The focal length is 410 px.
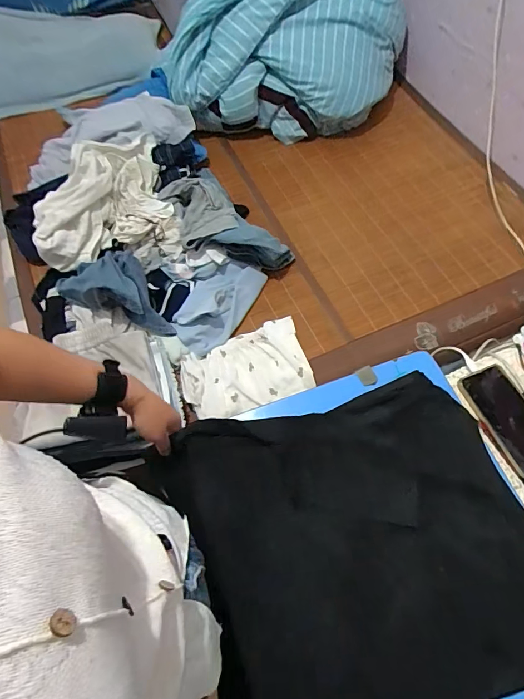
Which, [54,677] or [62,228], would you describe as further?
[62,228]

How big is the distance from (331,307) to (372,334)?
134mm

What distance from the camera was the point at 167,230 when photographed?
107.5 cm

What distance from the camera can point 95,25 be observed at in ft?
4.573

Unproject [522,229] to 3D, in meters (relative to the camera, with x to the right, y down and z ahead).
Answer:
(0.829, -0.382, 1.296)

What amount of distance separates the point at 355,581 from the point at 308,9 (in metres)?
1.373

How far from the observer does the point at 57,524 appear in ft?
0.716

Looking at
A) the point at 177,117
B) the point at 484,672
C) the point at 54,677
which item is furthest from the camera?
the point at 177,117

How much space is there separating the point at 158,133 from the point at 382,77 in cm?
72.9

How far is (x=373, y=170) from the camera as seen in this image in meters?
1.327

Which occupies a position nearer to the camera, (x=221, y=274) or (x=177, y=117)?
(x=221, y=274)

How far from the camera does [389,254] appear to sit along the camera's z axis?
3.805ft

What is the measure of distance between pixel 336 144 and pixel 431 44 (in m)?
0.440

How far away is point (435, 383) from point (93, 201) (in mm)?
889

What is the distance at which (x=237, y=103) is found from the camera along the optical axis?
126.2cm

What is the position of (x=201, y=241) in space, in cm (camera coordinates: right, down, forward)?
(-15.6, -27.8, 104.4)

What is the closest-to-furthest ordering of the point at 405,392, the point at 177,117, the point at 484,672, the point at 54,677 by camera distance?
the point at 54,677, the point at 484,672, the point at 405,392, the point at 177,117

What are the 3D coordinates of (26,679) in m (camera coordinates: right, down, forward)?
(-0.102, 0.143, 0.176)

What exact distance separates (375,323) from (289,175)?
0.626 metres

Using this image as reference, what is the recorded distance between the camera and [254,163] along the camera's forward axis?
1363mm

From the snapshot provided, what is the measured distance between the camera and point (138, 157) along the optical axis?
3.622ft

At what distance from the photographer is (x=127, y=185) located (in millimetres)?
1072

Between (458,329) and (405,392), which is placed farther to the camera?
(458,329)
